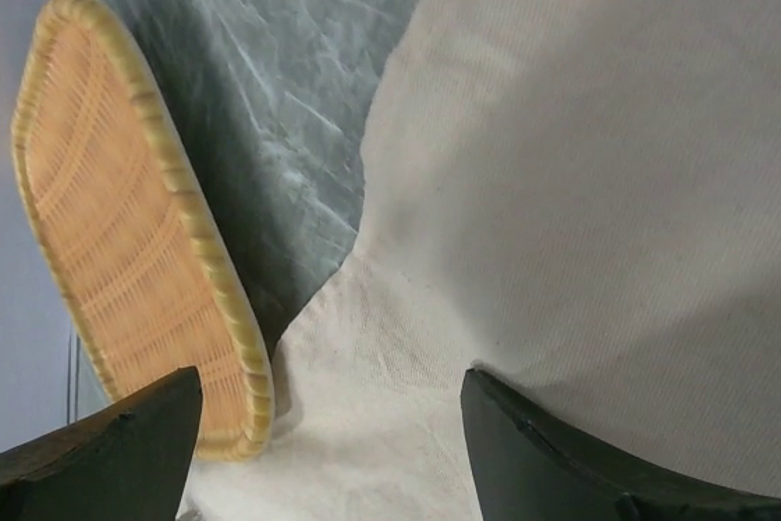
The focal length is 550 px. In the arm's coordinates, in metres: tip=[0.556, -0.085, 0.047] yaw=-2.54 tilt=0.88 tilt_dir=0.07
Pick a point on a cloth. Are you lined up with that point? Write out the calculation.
Cloth: at (571, 227)
Where the gripper would land, going straight down: (398, 347)
Error right in the image ~ 0.046 m
Error up in the image ~ 0.048 m
Image right, in the arm's axes = (cos(yaw), sin(yaw)) = (cos(-2.54), sin(-2.54)) = (-0.824, -0.566)
Image up, in the arm's axes = (-sin(yaw), cos(yaw)) = (0.566, -0.824)
Move = error right * image right + error up * image up = 0.046 * (-0.824, -0.566) + 0.048 * (0.566, -0.824) = (-0.011, -0.066) m
Target = tip + move = (0.556, -0.085) + (-0.011, -0.066) = (0.545, -0.151) m
Length of the move = sqrt((-0.011)**2 + (-0.066)**2) = 0.067 m
Lined up (within 0.02 m)? 0.067 >= 0.02, so no
